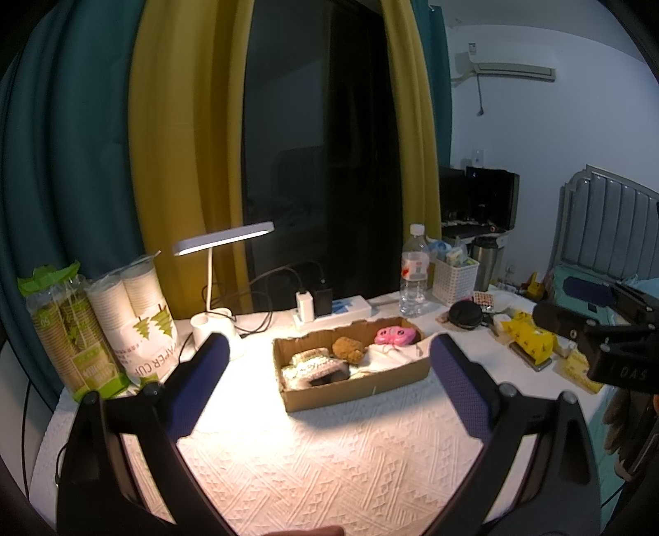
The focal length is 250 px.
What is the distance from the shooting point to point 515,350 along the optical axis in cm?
41.8

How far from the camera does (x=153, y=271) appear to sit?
378mm

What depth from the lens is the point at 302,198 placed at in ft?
3.177

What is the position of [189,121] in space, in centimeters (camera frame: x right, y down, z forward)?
(-31.7, -33.0, 44.6)

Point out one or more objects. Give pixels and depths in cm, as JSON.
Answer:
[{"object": "table", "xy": [330, 474], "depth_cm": 24.7}, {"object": "lamp", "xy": [225, 239], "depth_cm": 32.0}, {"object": "box", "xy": [350, 388], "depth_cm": 34.5}, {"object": "brown toy", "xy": [348, 349], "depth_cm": 40.7}]

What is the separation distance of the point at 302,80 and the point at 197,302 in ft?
2.968

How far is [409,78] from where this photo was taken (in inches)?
34.61

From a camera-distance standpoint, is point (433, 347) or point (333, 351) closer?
point (433, 347)

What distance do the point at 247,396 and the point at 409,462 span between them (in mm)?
280

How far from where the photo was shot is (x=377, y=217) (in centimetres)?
121.9

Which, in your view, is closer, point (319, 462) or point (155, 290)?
point (319, 462)

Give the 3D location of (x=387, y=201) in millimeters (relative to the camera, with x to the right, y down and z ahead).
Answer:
(292, -316, 1184)

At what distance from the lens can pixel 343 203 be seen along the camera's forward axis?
1.095 meters

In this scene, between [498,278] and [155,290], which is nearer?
[155,290]

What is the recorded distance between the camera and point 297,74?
0.800 m

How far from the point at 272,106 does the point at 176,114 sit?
465mm

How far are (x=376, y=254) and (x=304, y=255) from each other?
41.5 cm

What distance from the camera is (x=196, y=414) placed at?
74 millimetres
